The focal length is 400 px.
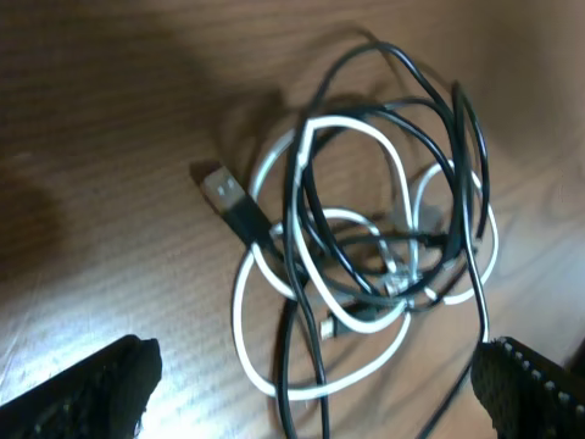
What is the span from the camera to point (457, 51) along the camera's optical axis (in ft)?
0.753

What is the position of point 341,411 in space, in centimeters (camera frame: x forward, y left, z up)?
(19.6, -2.5, -9.6)

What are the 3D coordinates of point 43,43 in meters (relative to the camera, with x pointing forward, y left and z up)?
(0.115, 0.069, 0.049)

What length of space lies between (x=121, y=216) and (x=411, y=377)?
0.184 m

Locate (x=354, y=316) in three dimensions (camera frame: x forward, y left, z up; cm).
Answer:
(18.4, -2.9, -4.5)

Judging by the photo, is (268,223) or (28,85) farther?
(268,223)

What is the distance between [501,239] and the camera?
0.916 ft

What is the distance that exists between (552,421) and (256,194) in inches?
4.67

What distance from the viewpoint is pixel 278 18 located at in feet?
0.516

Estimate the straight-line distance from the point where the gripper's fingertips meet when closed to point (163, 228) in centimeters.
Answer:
7.3

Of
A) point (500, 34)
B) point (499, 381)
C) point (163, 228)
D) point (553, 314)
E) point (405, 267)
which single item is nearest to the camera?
point (499, 381)

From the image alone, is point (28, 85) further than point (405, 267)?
No

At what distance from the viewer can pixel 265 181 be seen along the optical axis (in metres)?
0.160

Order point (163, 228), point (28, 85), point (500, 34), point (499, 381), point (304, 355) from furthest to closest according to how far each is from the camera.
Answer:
1. point (500, 34)
2. point (304, 355)
3. point (163, 228)
4. point (28, 85)
5. point (499, 381)

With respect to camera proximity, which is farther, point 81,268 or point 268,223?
point 268,223

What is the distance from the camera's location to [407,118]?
0.683 feet

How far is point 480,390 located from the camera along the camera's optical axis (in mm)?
93

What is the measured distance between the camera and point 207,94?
0.470 feet

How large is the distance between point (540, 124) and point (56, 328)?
34.2 centimetres

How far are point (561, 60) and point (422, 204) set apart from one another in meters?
0.220

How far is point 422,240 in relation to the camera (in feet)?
0.652

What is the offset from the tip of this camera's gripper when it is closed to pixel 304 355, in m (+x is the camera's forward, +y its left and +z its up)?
(0.084, 0.000, -0.028)

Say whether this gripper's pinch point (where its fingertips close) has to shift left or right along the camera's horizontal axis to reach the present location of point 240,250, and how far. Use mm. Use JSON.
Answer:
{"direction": "left", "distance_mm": 26}

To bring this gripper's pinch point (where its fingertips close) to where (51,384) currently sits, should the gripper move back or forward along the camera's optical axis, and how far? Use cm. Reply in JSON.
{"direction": "back", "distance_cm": 2.6}

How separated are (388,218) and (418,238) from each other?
0.73 inches

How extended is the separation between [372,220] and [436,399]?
0.135m

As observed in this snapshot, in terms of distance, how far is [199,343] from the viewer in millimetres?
149
